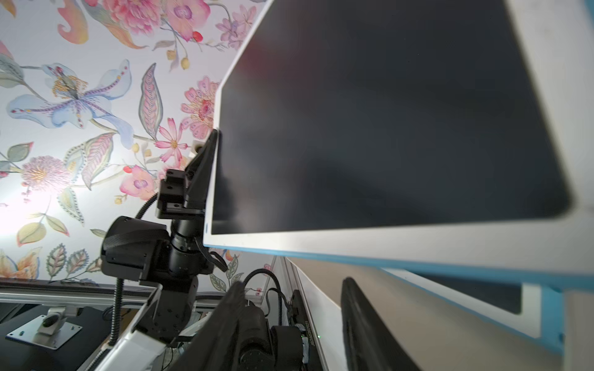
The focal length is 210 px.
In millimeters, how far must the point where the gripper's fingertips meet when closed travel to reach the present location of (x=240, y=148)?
115

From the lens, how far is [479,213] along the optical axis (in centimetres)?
4.8

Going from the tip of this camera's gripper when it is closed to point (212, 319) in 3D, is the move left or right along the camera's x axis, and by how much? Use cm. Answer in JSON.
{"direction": "left", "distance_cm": 2.6}

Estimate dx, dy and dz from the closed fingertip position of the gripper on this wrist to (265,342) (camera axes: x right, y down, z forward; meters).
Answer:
(-0.040, 0.198, 0.241)

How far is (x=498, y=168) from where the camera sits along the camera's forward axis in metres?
0.05

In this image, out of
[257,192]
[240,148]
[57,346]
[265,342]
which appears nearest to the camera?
[257,192]

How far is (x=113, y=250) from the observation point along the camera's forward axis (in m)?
0.24

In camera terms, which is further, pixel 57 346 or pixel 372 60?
pixel 57 346

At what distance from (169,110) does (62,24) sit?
0.24m

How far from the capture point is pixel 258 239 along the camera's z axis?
0.13 meters

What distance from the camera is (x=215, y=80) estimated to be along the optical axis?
0.51 m

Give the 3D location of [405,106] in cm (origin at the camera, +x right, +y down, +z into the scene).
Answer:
(3.6, -2.1, 6.5)

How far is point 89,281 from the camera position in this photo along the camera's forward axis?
1.999 ft

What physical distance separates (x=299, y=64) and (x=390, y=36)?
0.06 m

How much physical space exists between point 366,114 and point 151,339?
34.9cm

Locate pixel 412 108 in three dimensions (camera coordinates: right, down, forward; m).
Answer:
(0.037, -0.020, 0.063)

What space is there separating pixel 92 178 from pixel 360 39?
693 millimetres

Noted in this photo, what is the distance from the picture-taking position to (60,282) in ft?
1.94

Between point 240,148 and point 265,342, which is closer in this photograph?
point 240,148

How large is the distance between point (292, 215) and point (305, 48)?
0.09 metres

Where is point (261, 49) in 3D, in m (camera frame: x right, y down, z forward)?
(-0.024, -0.100, 0.173)

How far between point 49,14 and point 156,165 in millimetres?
332

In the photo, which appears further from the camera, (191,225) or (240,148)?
(191,225)

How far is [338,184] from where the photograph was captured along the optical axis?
8.4cm

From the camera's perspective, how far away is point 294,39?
130 millimetres

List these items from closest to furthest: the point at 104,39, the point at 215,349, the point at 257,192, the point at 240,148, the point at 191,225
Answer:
the point at 215,349 → the point at 257,192 → the point at 240,148 → the point at 191,225 → the point at 104,39

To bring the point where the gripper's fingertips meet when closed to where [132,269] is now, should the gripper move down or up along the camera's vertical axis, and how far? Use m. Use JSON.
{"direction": "down", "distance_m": 0.053}
